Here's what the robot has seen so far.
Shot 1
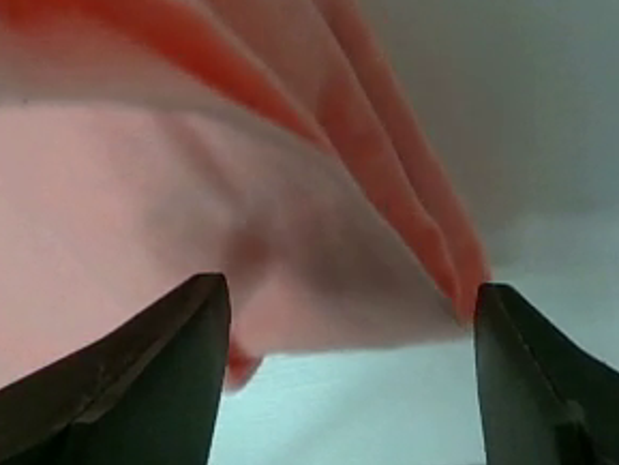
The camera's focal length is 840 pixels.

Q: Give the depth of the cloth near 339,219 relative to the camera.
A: 157 mm or so.
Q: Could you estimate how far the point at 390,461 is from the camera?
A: 262 mm from the camera.
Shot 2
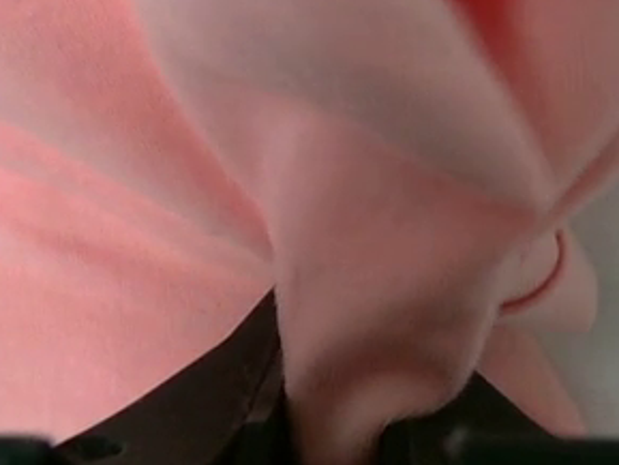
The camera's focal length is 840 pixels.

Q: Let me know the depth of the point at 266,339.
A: About 111 mm from the camera.
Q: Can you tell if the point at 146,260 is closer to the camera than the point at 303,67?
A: No
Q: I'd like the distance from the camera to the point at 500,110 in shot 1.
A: The point at 500,110 in shot 1 sits about 148 mm away.
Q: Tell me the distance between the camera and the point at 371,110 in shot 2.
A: Its depth is about 113 mm.
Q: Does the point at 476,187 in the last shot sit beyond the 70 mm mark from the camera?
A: Yes
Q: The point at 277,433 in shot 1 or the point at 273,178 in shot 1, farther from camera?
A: Looks like the point at 277,433 in shot 1.
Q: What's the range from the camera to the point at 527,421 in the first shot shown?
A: Somewhere near 90 mm.
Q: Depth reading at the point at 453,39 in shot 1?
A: I'd estimate 138 mm.
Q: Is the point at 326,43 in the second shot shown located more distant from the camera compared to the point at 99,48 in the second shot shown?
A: No
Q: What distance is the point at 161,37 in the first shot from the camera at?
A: 131 mm from the camera.
